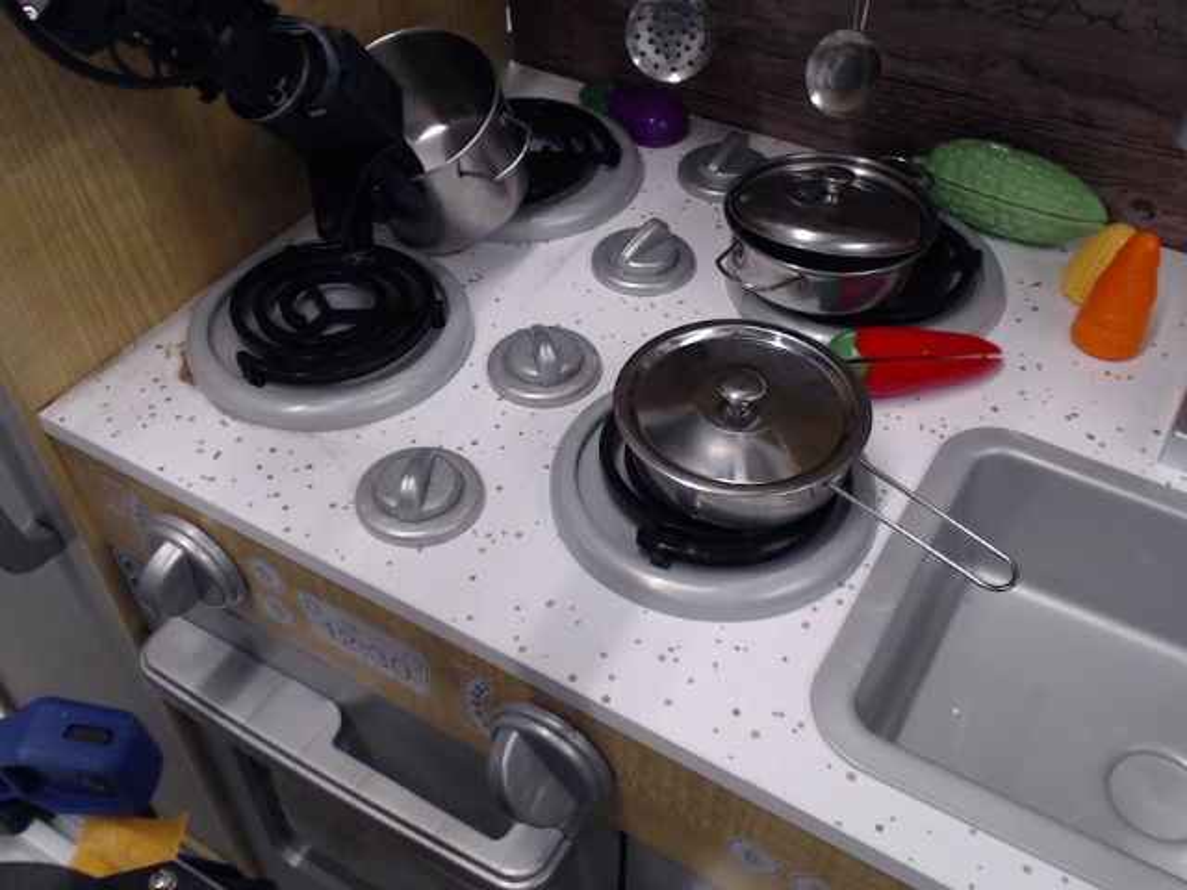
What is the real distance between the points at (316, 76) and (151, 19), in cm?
10.3
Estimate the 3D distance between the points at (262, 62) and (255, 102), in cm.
1.8
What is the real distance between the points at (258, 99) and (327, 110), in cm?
2.7
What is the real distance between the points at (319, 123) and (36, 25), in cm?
14.4
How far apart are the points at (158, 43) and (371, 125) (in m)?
0.108
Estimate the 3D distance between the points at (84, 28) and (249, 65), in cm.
10.2
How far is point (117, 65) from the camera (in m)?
0.364
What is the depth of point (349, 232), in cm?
51.1
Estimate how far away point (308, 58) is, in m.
0.458
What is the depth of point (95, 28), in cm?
33.9
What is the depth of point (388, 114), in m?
0.483
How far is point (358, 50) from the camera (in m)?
0.460
